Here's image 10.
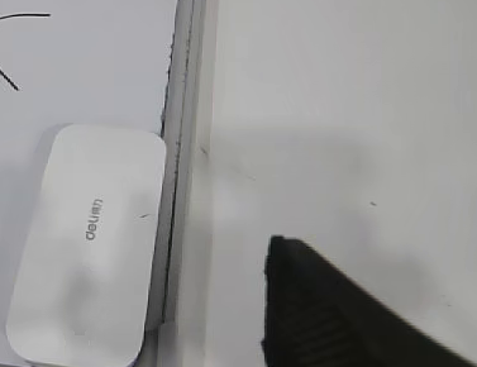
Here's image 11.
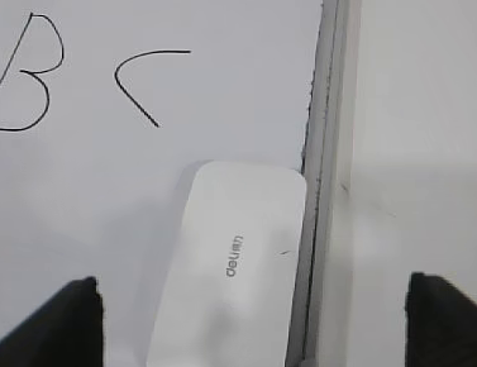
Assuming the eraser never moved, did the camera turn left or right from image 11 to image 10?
right
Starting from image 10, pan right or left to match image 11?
left
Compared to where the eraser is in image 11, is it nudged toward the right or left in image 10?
left
